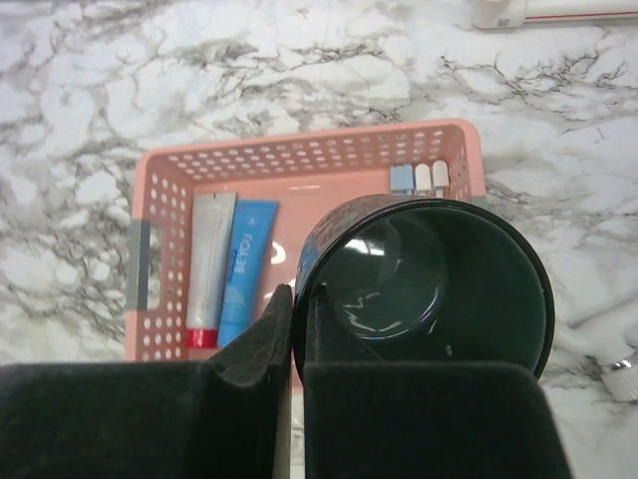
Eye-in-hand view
What is the distance between the dark green mug at (x=429, y=284) and the blue tube at (x=246, y=267), measured point to point in m? -> Approximately 0.226 meters.
Let me know the depth of the red cap at (x=201, y=338). Use m. -> Estimated at 0.370 meters.
The dark green mug at (x=429, y=284): more than 0.15 meters from the lens or not? Answer yes or no. -> yes
